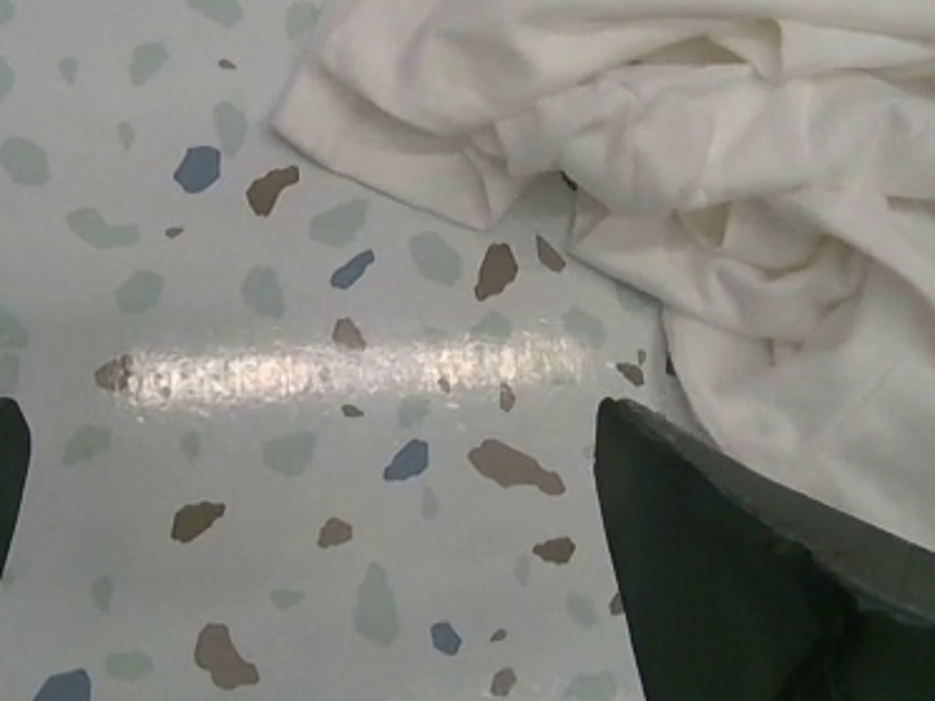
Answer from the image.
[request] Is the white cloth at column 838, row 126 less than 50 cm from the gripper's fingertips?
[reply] yes
